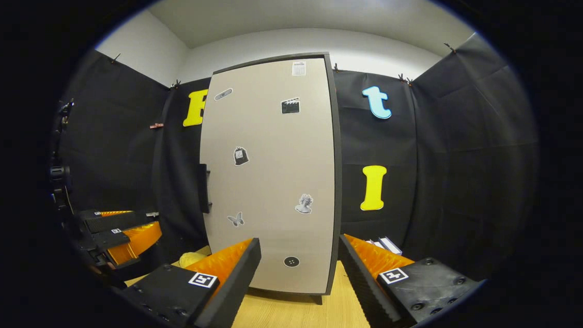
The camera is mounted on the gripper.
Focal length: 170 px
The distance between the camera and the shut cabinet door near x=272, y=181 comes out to 39.6 cm.
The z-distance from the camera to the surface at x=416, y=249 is 66.7 cm.
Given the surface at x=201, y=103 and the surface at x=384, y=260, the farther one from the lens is the surface at x=201, y=103.
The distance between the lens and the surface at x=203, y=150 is 44.5 cm.
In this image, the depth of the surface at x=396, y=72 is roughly 93.6 cm.
